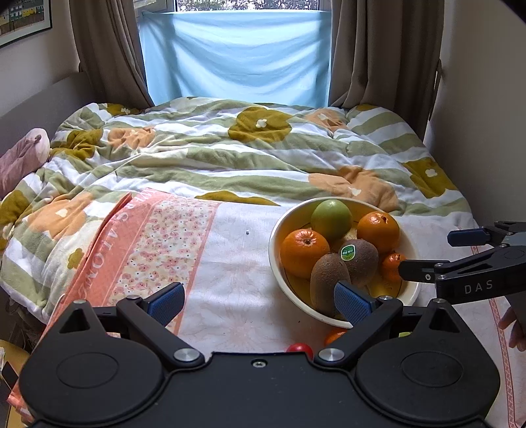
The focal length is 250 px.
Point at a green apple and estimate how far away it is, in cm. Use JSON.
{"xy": [331, 219], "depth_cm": 30.5}
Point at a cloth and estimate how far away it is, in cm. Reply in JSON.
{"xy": [386, 45], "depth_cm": 81.5}
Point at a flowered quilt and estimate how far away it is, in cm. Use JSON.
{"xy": [210, 149], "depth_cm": 83.1}
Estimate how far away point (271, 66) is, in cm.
124.2
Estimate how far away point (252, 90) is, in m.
1.34
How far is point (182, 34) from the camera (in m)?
1.10
